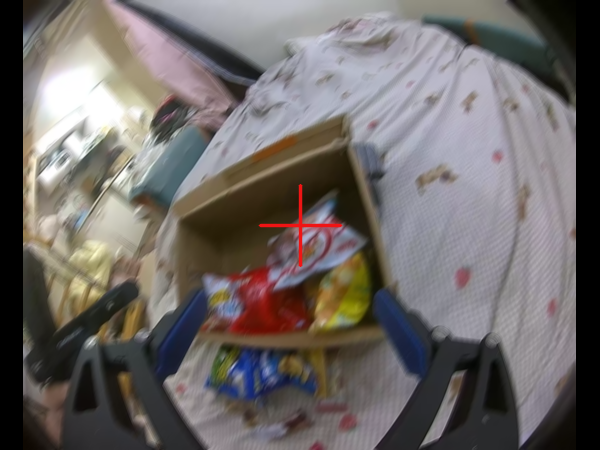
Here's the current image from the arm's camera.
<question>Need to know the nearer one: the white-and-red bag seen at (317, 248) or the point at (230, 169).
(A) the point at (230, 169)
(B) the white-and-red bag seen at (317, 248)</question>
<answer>B</answer>
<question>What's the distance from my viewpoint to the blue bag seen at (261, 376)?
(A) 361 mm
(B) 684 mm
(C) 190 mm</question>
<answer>C</answer>
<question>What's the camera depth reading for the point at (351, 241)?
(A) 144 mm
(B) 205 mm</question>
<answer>B</answer>
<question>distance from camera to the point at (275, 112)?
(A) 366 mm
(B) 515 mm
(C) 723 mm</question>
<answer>C</answer>
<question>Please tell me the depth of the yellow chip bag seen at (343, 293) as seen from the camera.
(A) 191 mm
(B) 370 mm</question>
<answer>A</answer>
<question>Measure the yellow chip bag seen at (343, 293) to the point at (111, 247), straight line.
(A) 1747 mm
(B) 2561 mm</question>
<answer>B</answer>
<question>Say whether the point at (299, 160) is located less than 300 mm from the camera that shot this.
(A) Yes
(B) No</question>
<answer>A</answer>
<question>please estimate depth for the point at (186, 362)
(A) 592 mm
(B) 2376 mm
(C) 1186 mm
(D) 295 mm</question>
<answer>D</answer>
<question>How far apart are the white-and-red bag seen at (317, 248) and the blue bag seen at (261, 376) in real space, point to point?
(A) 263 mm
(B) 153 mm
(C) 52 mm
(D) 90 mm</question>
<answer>B</answer>
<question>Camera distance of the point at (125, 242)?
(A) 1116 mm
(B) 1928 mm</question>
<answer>B</answer>
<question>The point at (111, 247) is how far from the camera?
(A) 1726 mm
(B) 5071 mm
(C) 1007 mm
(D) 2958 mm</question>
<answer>A</answer>
